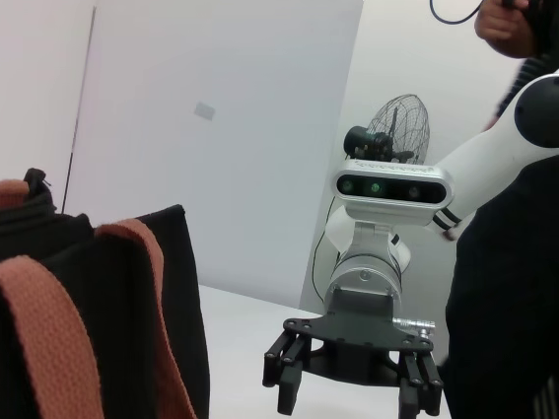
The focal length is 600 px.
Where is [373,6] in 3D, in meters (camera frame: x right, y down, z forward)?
(0.423, -0.921, 2.751)

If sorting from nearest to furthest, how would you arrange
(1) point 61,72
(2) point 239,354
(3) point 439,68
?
(2) point 239,354 < (1) point 61,72 < (3) point 439,68

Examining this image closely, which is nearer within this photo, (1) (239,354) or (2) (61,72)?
(1) (239,354)

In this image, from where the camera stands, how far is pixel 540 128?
51.7cm

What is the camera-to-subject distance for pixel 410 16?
2.74m

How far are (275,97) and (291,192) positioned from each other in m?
0.14

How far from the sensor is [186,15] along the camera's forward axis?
0.90 metres

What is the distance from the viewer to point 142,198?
37.31 inches

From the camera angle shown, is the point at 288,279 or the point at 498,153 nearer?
the point at 498,153

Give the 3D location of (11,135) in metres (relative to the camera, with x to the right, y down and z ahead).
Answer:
(-0.356, -0.098, 0.798)

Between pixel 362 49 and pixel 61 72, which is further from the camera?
pixel 362 49

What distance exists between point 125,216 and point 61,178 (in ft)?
0.38

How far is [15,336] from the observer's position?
138 millimetres

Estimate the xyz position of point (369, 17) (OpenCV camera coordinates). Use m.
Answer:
(0.407, -0.875, 2.759)

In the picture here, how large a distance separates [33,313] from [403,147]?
9.064ft

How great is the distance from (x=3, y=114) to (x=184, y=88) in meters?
0.26

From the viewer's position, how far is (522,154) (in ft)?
1.77

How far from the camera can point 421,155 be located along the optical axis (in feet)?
9.20

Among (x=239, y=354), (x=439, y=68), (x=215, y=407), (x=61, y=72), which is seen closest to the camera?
(x=215, y=407)

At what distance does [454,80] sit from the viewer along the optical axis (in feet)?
9.01

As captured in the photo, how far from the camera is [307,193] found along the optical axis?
908mm

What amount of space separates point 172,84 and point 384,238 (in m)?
0.48

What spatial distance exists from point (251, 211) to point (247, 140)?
10.9cm
